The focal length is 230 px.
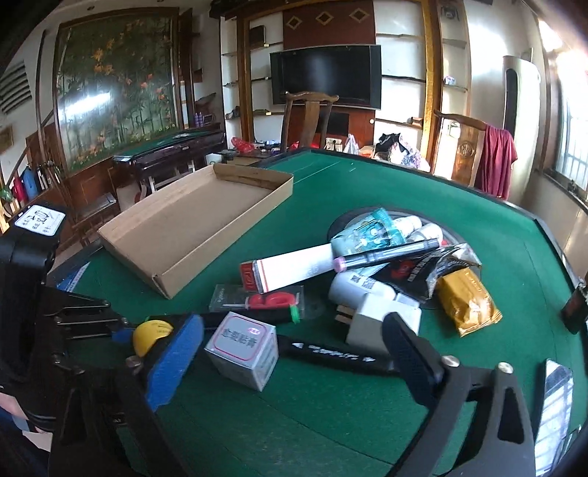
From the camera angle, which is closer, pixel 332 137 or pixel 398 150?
pixel 398 150

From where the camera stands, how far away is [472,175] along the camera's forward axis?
891 mm

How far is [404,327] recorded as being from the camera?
8.5cm

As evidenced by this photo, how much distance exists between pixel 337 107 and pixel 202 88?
7.386 feet

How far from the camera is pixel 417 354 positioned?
0.230 feet

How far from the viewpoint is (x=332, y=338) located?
183 mm

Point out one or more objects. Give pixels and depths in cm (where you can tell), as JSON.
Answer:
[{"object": "small grey-white box", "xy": [241, 344], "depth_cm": 13.2}, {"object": "tin", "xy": [152, 335]}, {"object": "red-ended white carton", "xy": [289, 268], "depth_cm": 19.6}, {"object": "yellow packet", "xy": [466, 300], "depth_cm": 17.0}, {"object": "black packet", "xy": [423, 271], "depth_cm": 18.9}]

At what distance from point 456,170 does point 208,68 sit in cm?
348.6

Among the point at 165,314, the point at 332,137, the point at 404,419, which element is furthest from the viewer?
the point at 332,137

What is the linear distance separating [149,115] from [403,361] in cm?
348.3

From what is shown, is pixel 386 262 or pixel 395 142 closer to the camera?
pixel 386 262

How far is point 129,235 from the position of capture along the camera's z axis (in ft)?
1.044

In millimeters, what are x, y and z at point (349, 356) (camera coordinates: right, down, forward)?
(44, 83, 157)

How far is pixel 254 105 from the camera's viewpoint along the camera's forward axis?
2.521 m

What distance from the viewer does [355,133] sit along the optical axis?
6.769 feet

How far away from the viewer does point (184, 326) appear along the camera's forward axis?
0.301 feet

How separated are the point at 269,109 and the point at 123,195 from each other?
2031 millimetres

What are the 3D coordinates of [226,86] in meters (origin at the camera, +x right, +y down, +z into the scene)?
(-0.877, -2.214, 2.416)
